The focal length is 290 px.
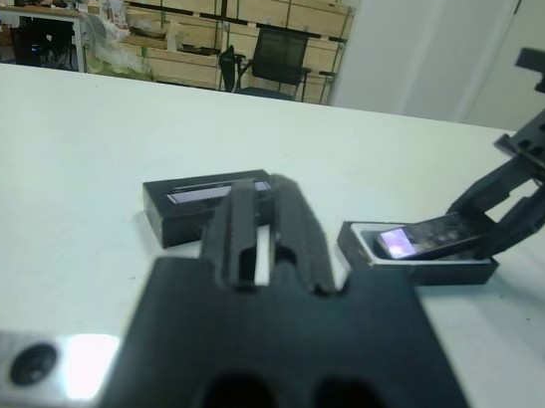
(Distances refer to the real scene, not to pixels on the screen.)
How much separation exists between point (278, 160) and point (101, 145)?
0.663ft

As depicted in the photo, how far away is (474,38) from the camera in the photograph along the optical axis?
94.40 inches

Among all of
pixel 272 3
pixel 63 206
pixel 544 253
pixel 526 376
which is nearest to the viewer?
pixel 526 376

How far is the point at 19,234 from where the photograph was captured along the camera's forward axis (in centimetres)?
18.7

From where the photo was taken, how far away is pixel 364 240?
0.216m

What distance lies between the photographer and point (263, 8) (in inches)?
92.54

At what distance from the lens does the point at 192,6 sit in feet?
7.591

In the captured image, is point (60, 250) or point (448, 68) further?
point (448, 68)

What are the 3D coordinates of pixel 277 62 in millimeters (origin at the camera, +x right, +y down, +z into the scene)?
(37, -1086, 2267)

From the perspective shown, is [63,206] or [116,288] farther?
[63,206]

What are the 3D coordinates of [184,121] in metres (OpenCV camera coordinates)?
(-0.131, -0.122, 0.436)

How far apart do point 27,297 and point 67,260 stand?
0.098 ft

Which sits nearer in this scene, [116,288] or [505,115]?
[116,288]

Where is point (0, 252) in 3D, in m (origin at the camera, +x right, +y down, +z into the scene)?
(-0.166, 0.029, 0.171)

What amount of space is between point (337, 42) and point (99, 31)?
1.823 m

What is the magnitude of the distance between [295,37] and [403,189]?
2.217m

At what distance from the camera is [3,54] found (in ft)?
9.251

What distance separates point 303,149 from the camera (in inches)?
16.57

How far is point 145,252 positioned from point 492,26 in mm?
3183

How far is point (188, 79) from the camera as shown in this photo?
2.390m

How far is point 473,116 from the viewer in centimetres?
262.1

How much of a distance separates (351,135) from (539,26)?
2.640 m

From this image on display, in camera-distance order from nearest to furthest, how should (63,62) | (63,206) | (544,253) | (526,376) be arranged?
(526,376) → (63,206) → (544,253) → (63,62)
